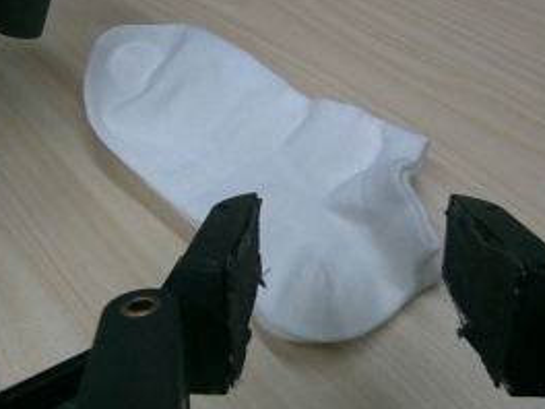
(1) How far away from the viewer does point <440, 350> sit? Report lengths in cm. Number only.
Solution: 14.7
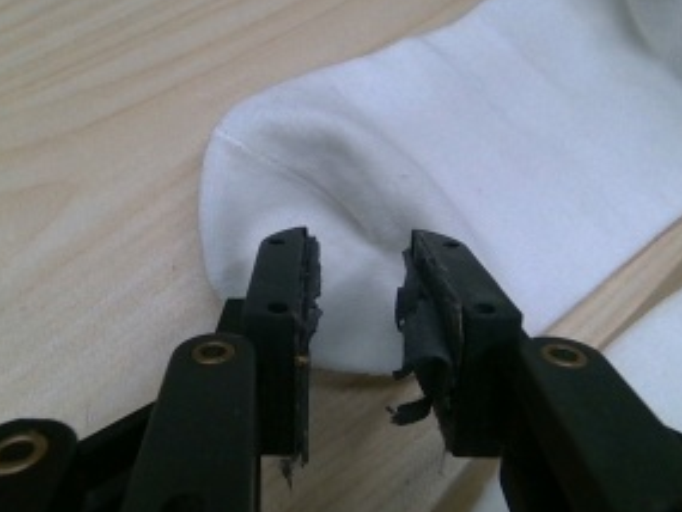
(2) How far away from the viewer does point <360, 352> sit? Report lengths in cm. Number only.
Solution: 10.0
